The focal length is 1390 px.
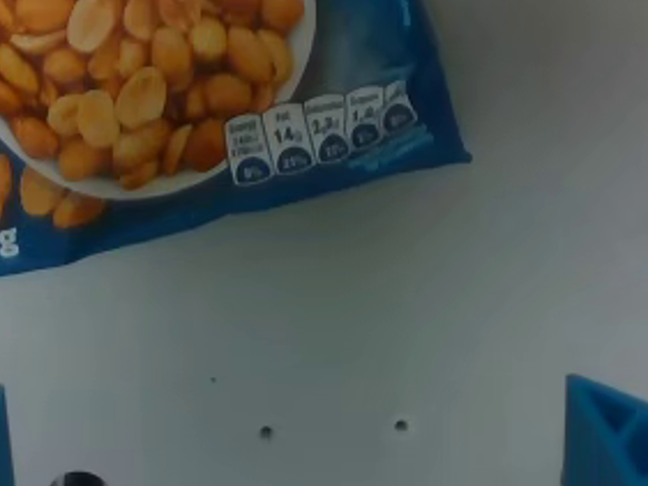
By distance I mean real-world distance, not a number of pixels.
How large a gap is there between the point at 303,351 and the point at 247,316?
15 millimetres

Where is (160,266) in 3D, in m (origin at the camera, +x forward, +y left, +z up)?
(0.290, 0.034, -0.005)

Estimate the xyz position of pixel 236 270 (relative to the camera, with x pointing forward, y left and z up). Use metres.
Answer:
(0.292, 0.018, -0.006)

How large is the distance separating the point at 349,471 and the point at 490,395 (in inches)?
1.42

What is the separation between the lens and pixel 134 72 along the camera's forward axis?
26.6cm

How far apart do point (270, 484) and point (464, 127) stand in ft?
0.305

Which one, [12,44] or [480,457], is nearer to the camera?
[12,44]

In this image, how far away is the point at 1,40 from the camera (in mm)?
262

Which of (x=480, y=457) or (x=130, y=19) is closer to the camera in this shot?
(x=130, y=19)

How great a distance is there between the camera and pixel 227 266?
0.954 feet

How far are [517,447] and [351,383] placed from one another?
41 millimetres

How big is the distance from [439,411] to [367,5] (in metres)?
0.095

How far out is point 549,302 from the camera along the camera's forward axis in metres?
0.299

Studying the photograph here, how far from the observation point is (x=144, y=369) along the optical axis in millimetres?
300

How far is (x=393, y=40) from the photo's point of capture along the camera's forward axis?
0.267 meters

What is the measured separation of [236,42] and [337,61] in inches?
0.77

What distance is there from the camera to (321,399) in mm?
305

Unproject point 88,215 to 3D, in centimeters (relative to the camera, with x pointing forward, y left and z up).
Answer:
(27.5, 4.7, 0.6)

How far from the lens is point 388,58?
268 mm

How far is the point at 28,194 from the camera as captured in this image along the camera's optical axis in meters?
0.275
